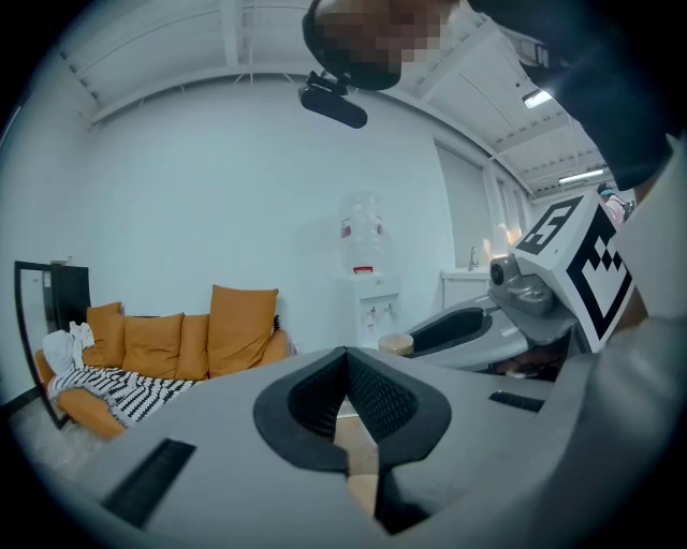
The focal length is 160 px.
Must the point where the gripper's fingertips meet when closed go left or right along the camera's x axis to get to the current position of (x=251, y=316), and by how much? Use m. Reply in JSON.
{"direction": "left", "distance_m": 0.527}

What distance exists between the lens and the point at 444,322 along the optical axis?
13.4cm

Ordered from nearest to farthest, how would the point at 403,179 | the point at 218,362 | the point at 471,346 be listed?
the point at 471,346 → the point at 218,362 → the point at 403,179

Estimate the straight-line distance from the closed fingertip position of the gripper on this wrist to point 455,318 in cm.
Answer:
9.7

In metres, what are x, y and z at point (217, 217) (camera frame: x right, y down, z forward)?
(-0.853, -0.373, 0.895)

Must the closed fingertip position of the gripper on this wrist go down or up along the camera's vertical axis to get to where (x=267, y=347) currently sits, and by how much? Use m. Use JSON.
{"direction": "down", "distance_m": 0.338}

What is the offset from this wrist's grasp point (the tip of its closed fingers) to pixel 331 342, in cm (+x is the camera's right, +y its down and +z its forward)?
(-10.4, 46.3, 101.8)

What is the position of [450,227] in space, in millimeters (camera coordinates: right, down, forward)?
(1146, -483, 1538)

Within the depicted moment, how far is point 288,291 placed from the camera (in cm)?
104.6

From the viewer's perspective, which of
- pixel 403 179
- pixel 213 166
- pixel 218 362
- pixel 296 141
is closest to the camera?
pixel 218 362

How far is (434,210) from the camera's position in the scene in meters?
1.46

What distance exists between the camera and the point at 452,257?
153.8cm

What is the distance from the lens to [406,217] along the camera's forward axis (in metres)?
1.34

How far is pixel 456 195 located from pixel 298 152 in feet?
6.55

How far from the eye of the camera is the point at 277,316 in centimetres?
101.5

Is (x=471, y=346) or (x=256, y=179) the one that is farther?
(x=256, y=179)

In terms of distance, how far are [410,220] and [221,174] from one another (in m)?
1.56

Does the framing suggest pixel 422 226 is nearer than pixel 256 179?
No

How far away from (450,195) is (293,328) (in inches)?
89.97

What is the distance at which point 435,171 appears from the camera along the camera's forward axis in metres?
1.50

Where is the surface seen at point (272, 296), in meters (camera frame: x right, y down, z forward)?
(-0.434, 0.146, 0.921)

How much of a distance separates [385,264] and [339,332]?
0.64 metres

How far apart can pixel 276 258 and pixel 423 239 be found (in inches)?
49.72

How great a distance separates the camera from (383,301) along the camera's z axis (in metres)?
0.90

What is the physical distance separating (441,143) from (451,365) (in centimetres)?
288.4

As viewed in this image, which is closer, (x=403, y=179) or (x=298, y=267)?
(x=298, y=267)

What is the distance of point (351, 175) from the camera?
1.19 meters
